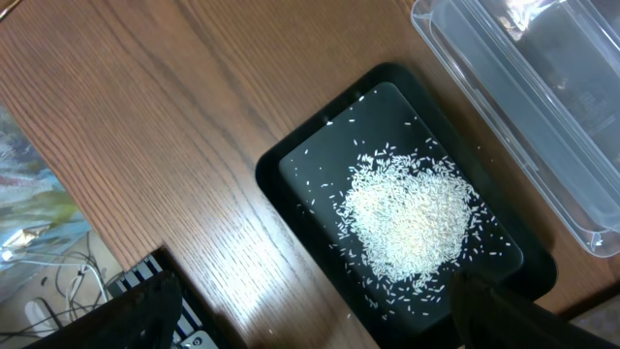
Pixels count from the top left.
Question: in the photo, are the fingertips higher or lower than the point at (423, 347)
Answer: higher

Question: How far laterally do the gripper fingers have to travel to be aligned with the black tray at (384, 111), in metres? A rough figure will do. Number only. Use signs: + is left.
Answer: -0.08

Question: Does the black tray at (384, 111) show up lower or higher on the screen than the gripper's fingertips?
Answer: higher

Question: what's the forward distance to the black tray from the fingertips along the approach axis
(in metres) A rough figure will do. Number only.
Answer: 0.27

